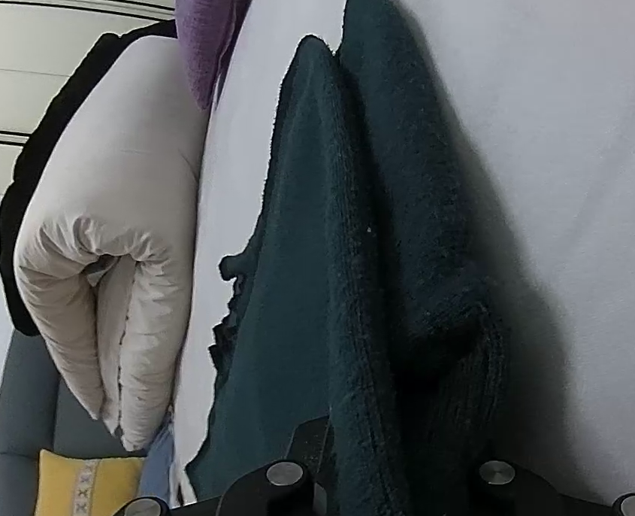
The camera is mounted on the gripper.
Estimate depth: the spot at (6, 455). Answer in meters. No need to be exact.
Approximately 1.37 m
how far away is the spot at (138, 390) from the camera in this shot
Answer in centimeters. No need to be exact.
Approximately 85 cm
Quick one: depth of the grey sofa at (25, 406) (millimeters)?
Approximately 1501 mm
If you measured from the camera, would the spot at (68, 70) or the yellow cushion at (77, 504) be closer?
The yellow cushion at (77, 504)
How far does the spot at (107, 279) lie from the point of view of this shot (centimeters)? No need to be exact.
Approximately 75 cm
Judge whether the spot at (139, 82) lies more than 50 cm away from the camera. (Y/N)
Y
